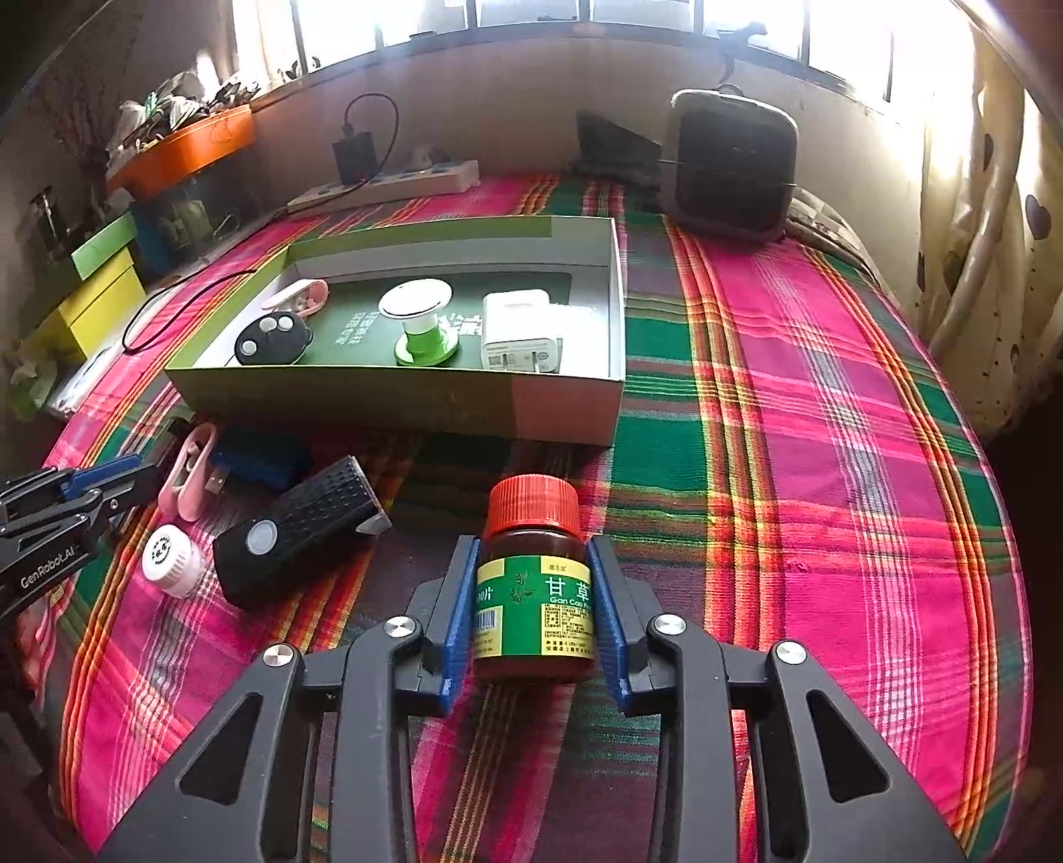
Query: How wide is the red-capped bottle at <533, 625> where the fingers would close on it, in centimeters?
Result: 2.8 cm
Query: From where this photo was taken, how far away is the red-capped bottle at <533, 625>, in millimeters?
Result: 87 mm
